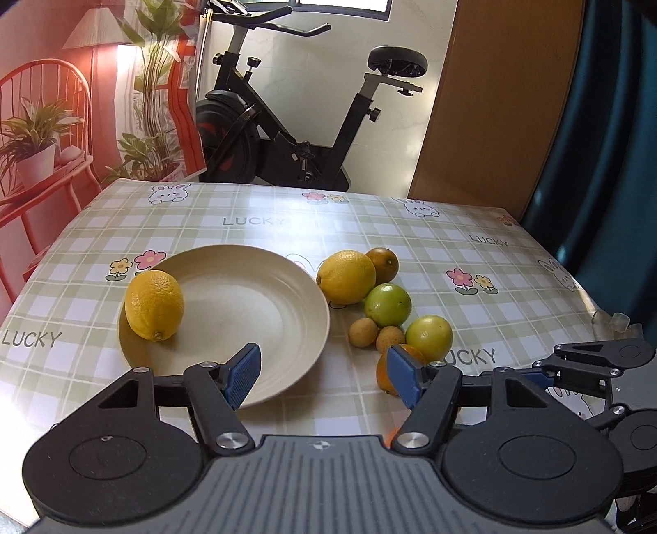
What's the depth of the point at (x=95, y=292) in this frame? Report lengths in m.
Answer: Approximately 0.274 meters.
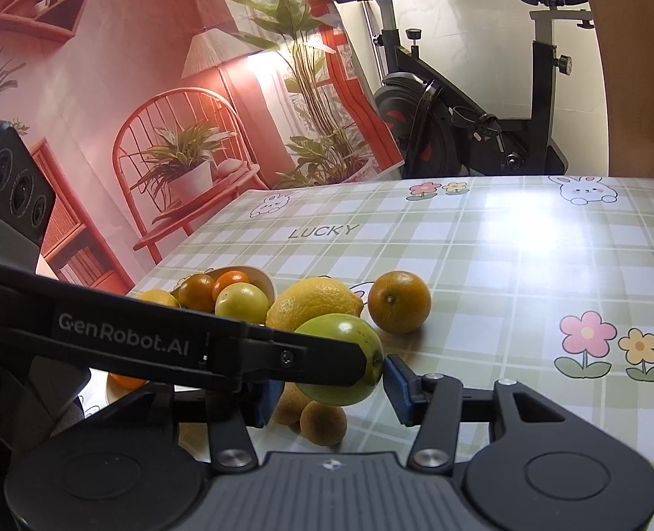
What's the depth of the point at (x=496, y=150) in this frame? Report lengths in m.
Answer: Approximately 0.902 meters.
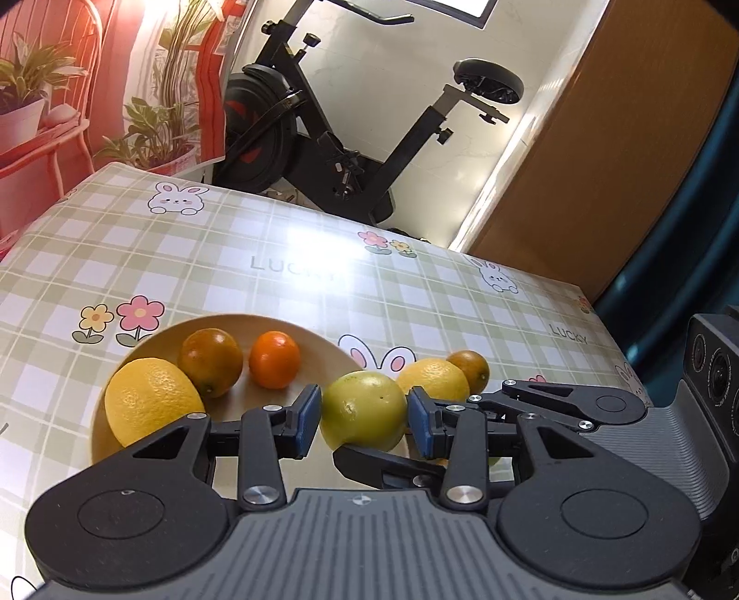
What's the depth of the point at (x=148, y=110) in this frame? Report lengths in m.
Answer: Approximately 0.682 meters.
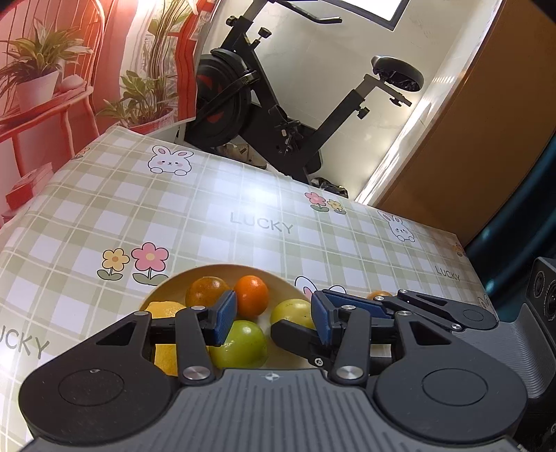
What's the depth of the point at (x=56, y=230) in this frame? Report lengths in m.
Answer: Approximately 0.221 meters.
